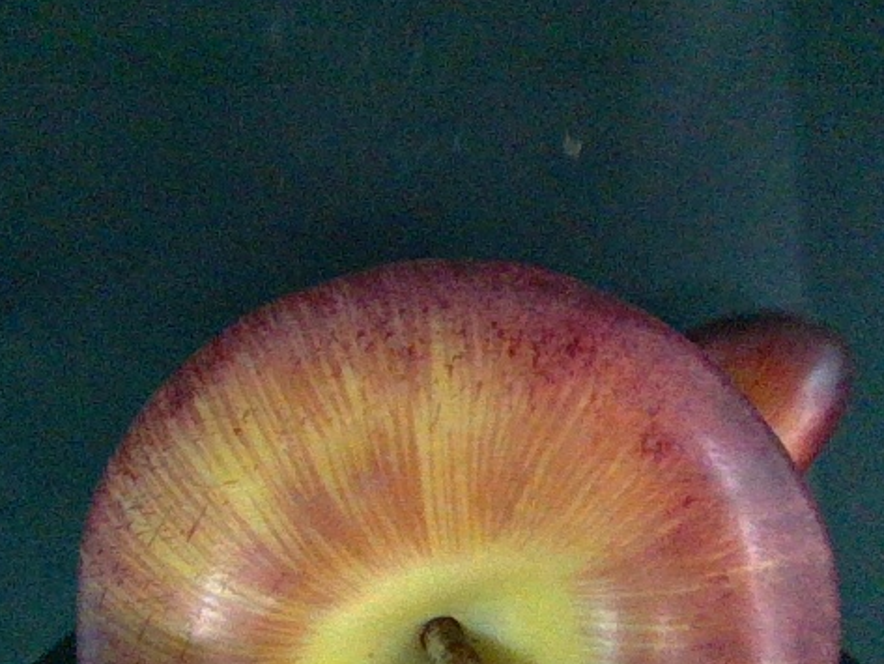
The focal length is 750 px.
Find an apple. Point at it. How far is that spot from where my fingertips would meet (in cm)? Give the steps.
Where the fingertips would meet: pixel (436, 610), depth ≈ 10.0 cm
Apple: pixel (458, 593), depth ≈ 6.5 cm
Forward = object depth - fingertip depth = 6.5 - 10.0 = -3.5 cm
Right of the fingertips ≈ -0.1 cm
Down from the fingertips ≈ -0.9 cm
Distance = √(forward² + right² + down²) = √((-3.5)² + (-0.1)² + (-0.9)²) = 3.6 cm
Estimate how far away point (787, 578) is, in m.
0.07
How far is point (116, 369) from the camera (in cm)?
30.5
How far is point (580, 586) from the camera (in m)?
0.07
